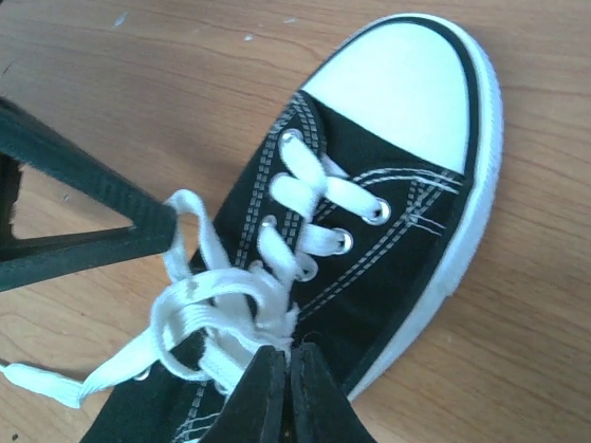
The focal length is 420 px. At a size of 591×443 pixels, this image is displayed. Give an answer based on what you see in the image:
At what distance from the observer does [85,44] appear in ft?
0.881

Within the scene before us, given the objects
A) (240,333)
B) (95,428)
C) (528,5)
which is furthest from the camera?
(528,5)

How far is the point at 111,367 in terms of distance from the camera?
165 mm

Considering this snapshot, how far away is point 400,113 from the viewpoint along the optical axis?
0.144 meters

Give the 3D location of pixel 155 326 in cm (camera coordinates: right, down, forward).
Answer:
(-4.3, 3.2, 12.7)

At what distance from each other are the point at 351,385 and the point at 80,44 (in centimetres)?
27.1

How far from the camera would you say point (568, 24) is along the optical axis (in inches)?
6.85

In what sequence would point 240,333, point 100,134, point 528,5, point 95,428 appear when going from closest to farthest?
1. point 240,333
2. point 95,428
3. point 528,5
4. point 100,134

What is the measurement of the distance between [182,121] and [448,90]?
0.459 feet

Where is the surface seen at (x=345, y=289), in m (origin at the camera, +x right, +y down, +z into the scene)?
(0.017, 0.023, 0.144)

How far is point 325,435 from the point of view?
5.7 cm

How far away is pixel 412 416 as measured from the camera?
0.491ft

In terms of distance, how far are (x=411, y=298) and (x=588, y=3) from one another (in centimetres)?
14.8

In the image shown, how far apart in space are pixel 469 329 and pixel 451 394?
2.4cm

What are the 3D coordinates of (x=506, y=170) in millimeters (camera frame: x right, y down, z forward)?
(83, -20, 164)

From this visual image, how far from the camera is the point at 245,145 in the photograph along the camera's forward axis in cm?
20.6

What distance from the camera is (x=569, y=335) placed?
143 mm

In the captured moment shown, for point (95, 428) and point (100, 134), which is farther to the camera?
point (100, 134)

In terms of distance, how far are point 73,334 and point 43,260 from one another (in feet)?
0.294

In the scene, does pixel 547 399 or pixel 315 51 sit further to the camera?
pixel 315 51

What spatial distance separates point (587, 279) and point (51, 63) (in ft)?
1.061

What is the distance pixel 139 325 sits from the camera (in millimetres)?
194

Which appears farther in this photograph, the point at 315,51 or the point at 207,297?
the point at 315,51
